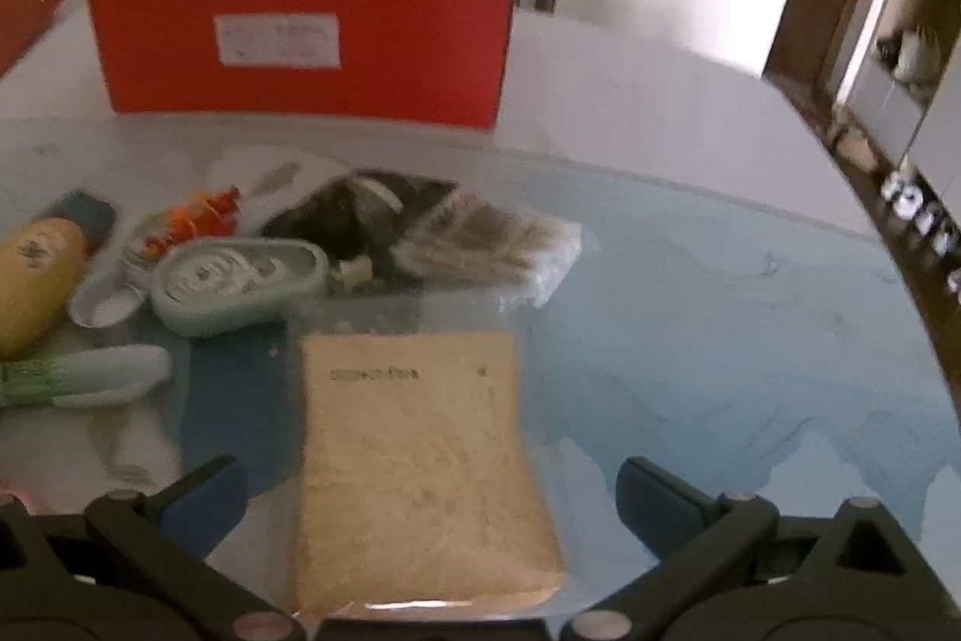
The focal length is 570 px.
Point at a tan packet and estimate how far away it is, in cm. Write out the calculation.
Position in the image: (420, 472)
Opposite edges: (300, 476), (533, 473)
Apparent size = √((533 - 300)² + (476 - 473)²) = 233 px
Actual size ≈ 7.2 cm
Distance = focal length · actual size / apparent size = 570 · 7.2 / 233 = 17.6 cm
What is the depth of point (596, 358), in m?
0.24
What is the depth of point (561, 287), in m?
0.26
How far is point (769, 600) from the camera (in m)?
0.06
